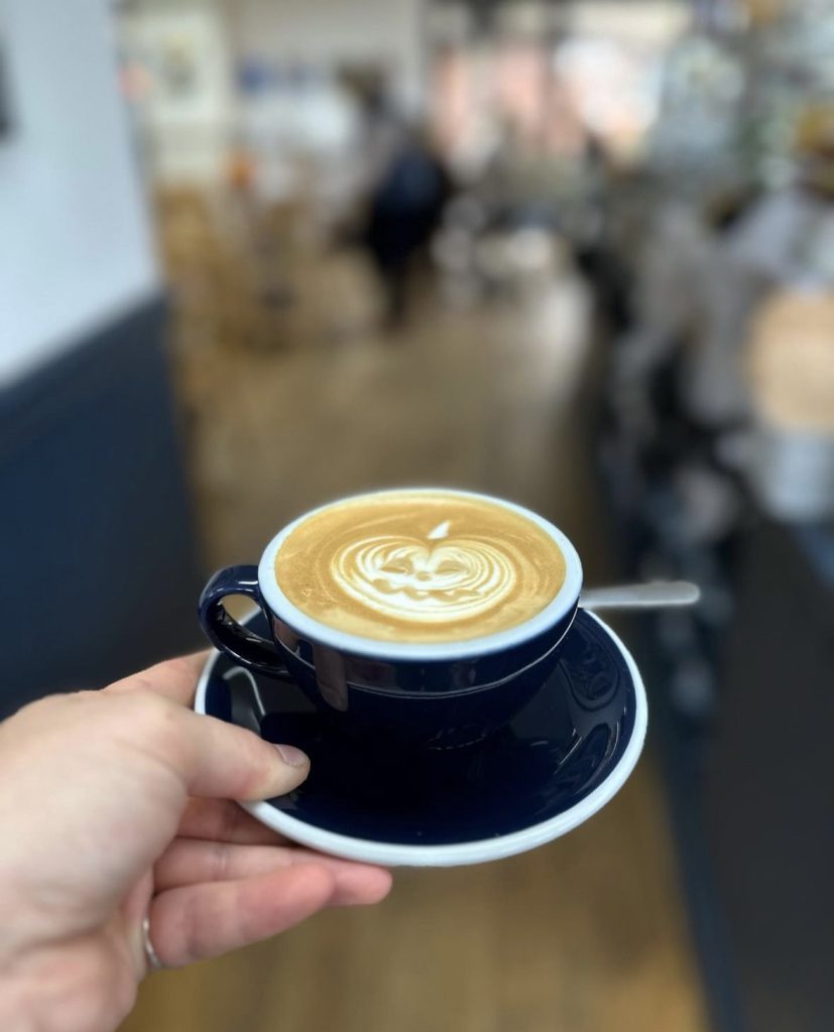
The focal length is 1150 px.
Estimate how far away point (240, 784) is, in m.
0.371
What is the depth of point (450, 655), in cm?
34.8
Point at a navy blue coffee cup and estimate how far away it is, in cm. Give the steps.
Position in the image: (391, 668)
Edges: (209, 637), (553, 671)
Span in pixels = √((553 − 209)² + (671 − 637)²) = 346 px
Actual span ≈ 11.1 cm
Distance from the camera = focal length × actual span / span in pixels = 1150 × 11.1 / 346 = 36.9 cm
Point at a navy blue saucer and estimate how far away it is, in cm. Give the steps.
Position in the image: (452, 780)
Edges: (251, 805), (641, 746)
Span in pixels = √((641 − 251)² + (805 − 746)²) = 394 px
Actual span ≈ 13.2 cm
Distance from the camera = focal length × actual span / span in pixels = 1150 × 13.2 / 394 = 38.5 cm
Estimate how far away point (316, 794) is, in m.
0.380
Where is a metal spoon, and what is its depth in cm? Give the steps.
Position in the image: (641, 596)
Edges: (579, 600), (700, 593)
Span in pixels = √((700 − 579)² + (600 − 593)²) = 121 px
Actual span ≈ 4.4 cm
Distance from the camera = focal length × actual span / span in pixels = 1150 × 4.4 / 121 = 41.8 cm
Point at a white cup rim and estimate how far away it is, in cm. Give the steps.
Position in the image: (423, 648)
Edges: (261, 596), (580, 590)
Span in pixels = √((580 − 261)² + (596 − 590)²) = 319 px
Actual span ≈ 10.0 cm
Distance from the camera = focal length × actual span / span in pixels = 1150 × 10.0 / 319 = 36.1 cm
